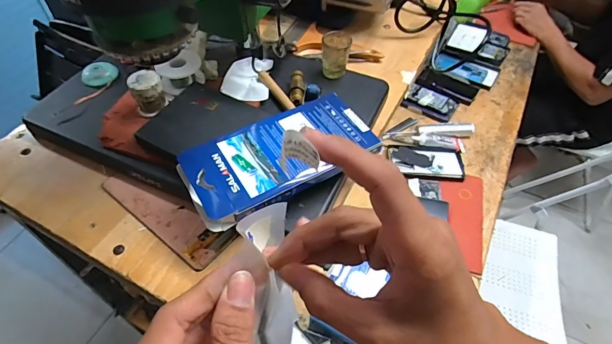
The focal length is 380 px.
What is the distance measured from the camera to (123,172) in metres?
0.405

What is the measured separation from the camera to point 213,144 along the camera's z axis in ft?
1.178

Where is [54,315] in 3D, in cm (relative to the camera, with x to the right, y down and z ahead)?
(-92.8, 53.0, 136.6)

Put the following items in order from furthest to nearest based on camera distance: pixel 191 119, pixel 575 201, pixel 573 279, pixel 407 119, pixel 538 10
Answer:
pixel 575 201, pixel 573 279, pixel 538 10, pixel 407 119, pixel 191 119

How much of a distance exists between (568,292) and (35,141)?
1.667 m

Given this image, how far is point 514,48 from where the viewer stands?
3.864ft

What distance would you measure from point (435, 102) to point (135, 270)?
35.21 inches

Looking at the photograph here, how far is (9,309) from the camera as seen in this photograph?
51.41 inches

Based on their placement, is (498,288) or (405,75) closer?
(405,75)

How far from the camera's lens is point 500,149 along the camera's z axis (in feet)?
3.141

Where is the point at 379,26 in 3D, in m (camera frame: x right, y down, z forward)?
(0.116, -0.229, 0.600)

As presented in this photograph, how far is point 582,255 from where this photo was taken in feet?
4.817

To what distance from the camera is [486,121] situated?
1.017 metres

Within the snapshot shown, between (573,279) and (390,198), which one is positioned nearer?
(390,198)

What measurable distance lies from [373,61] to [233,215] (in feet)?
1.096

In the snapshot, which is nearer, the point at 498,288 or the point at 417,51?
the point at 417,51

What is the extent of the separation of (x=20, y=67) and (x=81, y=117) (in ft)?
3.588

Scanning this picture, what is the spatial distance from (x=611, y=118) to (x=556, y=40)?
0.292 metres

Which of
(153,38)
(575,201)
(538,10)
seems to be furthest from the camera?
(575,201)

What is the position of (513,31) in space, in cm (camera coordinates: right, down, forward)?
(65.6, -44.8, 121.8)

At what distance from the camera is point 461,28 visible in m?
1.174

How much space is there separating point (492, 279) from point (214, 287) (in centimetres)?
105.6

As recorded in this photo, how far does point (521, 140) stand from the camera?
133.7 centimetres
